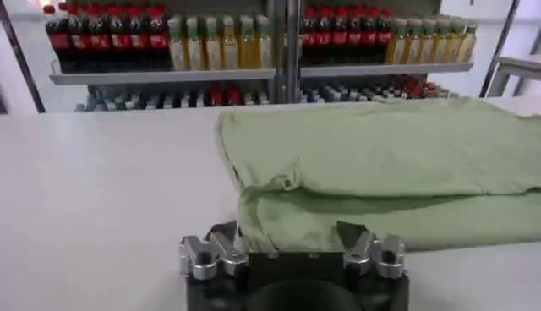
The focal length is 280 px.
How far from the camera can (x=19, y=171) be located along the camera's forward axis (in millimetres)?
321

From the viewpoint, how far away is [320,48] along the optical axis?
1239 millimetres

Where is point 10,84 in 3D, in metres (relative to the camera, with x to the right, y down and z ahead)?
(-1.516, -0.437, 1.614)

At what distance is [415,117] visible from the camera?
0.506m

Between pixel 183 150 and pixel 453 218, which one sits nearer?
pixel 453 218

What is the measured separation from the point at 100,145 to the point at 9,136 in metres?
0.146

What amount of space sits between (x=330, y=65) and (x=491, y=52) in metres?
1.611

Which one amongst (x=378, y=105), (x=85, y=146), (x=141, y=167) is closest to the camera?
(x=141, y=167)

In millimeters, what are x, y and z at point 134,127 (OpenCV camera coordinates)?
(-219, -52, 446)

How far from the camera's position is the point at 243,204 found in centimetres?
26.0

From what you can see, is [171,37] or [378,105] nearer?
[378,105]

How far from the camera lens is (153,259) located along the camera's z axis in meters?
0.212

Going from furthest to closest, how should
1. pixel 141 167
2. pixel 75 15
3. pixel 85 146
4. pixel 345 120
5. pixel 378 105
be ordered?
pixel 75 15
pixel 378 105
pixel 345 120
pixel 85 146
pixel 141 167

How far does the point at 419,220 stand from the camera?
251mm

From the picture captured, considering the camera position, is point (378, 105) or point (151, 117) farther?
point (378, 105)

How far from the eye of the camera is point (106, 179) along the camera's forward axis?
310 mm

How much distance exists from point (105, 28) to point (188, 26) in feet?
1.022

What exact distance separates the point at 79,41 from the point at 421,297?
1319 millimetres

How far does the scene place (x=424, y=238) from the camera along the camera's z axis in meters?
0.228

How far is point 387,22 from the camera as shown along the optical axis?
123.6 centimetres

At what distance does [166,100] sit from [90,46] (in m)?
0.347

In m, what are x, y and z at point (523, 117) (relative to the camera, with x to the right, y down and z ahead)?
(0.465, -0.078, 0.511)

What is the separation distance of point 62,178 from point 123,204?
0.323 feet
